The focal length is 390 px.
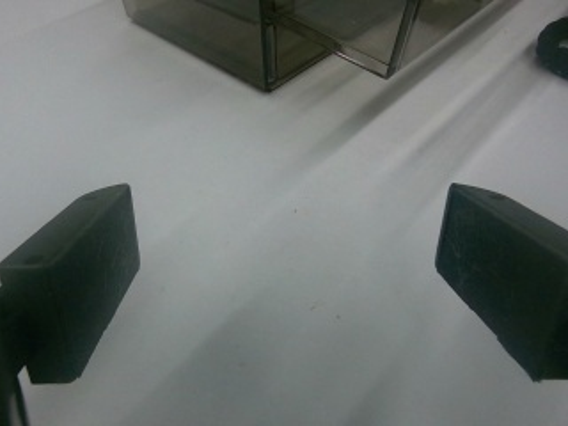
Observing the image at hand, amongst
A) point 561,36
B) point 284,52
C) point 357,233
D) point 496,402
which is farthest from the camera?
point 561,36

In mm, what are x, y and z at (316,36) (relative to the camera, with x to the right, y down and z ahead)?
(13, -73, 160)

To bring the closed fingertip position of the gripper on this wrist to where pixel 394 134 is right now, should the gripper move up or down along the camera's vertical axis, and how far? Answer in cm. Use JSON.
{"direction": "up", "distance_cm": 3.8}

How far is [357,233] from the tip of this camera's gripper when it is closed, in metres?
0.038

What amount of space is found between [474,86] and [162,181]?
0.161 m

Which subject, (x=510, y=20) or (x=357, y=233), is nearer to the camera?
(x=357, y=233)

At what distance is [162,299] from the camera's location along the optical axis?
0.411 feet

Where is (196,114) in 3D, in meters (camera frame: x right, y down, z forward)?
(-0.044, -0.049, 0.188)

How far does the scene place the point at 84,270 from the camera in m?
0.075

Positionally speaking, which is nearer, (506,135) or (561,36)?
(506,135)

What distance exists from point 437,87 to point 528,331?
15.5 centimetres

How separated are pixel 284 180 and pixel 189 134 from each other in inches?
2.13

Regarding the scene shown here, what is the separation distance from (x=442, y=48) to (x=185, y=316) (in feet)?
0.665

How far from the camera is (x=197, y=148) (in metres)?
0.172

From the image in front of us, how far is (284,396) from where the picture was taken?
0.349 ft

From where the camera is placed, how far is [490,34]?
233 mm

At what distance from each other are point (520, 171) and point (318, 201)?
0.084 m

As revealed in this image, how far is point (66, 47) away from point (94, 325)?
22.5 centimetres

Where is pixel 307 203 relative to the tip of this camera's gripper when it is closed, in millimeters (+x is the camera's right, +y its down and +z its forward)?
(5, -6, 39)

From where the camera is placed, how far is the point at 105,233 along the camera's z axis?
8.3cm

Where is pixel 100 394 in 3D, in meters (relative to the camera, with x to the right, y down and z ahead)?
(-0.052, 0.052, 0.106)

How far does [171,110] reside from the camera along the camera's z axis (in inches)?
7.48

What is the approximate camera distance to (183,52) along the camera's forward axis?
0.740 feet

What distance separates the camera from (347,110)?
0.616ft

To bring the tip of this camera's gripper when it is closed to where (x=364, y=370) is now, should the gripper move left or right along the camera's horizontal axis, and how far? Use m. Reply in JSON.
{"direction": "right", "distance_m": 0.019}

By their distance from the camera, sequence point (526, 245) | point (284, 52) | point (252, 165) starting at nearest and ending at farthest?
point (526, 245) < point (252, 165) < point (284, 52)

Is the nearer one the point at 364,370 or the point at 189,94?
the point at 364,370
